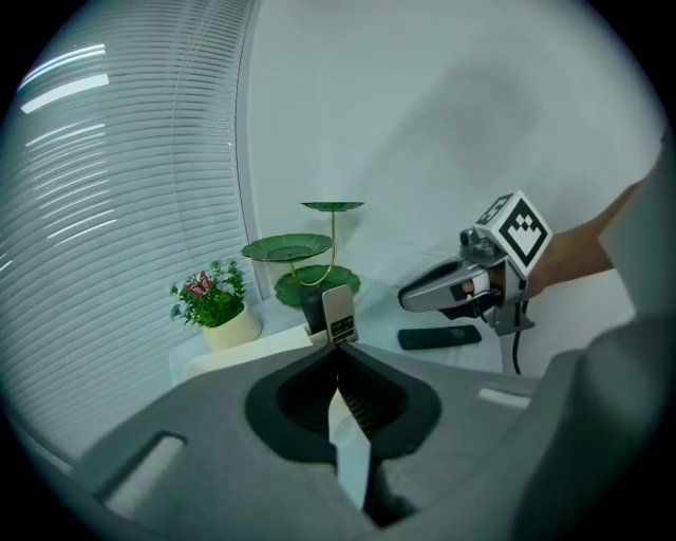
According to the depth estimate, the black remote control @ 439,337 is two hundred ninety millimetres from the camera.
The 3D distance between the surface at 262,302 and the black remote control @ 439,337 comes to four hundred seventy-six millimetres.
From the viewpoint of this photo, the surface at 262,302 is four hundred fifty-two millimetres away.
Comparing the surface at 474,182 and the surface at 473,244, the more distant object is the surface at 474,182.
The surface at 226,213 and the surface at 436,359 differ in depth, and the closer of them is the surface at 436,359.
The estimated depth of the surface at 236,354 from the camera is one hundred eighty-nine millimetres.
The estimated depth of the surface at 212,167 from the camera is two hundred eighty-seven millimetres.
